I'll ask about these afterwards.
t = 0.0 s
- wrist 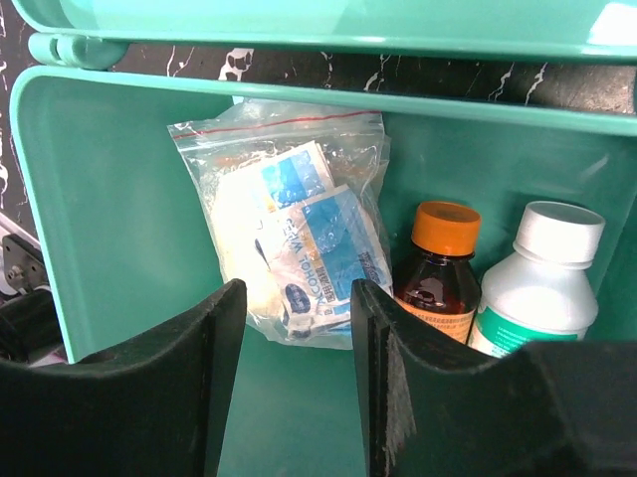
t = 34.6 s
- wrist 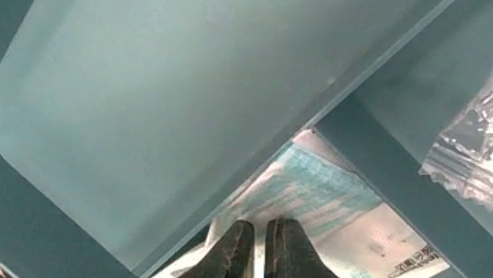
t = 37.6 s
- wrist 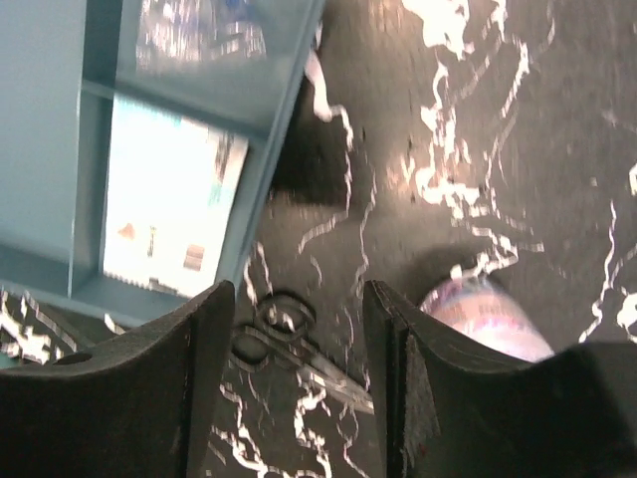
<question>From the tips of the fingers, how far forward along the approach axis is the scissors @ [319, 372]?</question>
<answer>~0.9 centimetres.</answer>
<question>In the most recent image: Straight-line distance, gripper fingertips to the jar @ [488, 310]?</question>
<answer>~9.1 centimetres.</answer>
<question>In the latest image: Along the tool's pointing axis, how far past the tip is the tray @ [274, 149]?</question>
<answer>~6.3 centimetres.</answer>
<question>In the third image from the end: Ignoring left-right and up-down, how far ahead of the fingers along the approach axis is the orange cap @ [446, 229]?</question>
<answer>~2.7 centimetres.</answer>
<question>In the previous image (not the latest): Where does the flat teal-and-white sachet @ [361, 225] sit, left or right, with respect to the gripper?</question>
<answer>Right.</answer>
